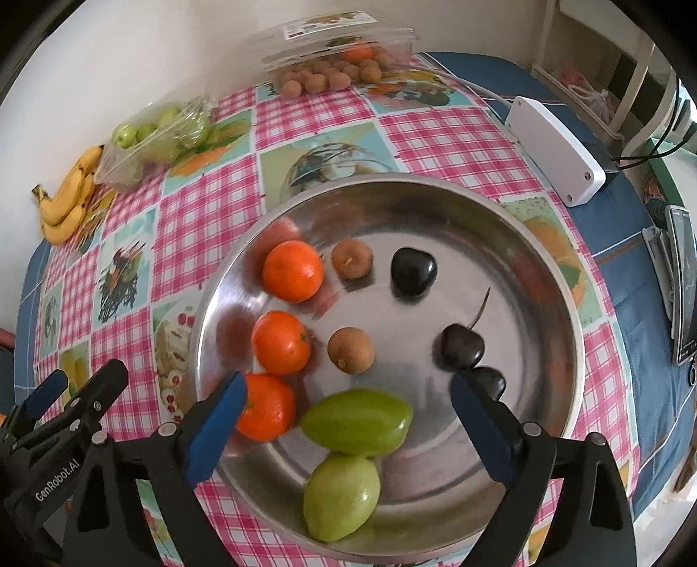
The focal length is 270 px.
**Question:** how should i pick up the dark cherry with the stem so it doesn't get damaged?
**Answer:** grip it lightly around its sides or lift it gently by the stem, since squeezing hard could crush it.

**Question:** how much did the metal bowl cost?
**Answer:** can't tell that from the photo.

**Question:** How far back from the lens is the steel bowl at (562, 305)? Use a full sentence.
**Answer:** The camera is separated from the steel bowl at (562, 305) by 12.1 cm.

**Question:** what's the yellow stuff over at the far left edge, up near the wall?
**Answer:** that's a small bunch of bananas.

